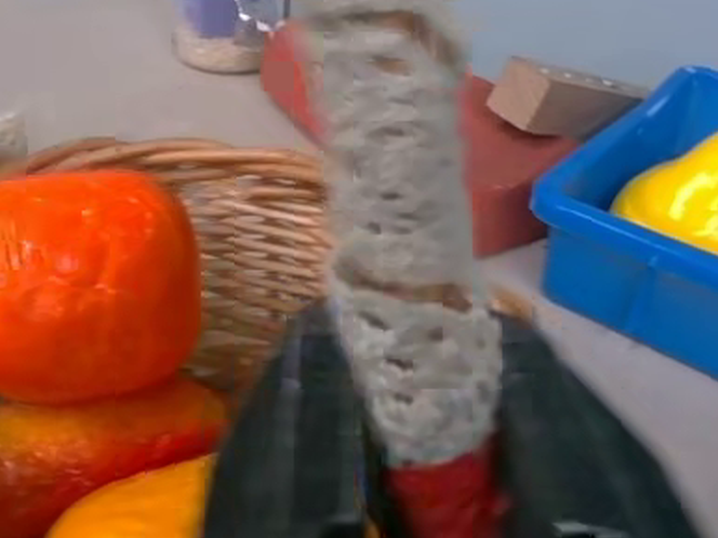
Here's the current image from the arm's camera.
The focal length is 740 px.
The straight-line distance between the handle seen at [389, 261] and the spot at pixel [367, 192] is 0.6 centimetres.
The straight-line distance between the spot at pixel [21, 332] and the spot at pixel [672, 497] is 14.6 centimetres.
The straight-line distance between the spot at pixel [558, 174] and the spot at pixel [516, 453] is 28.4 centimetres.
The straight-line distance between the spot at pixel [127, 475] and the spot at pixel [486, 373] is 15.0 centimetres.
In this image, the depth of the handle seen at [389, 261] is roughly 6.5 centimetres.
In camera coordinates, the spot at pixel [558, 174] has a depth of 33.4 centimetres.
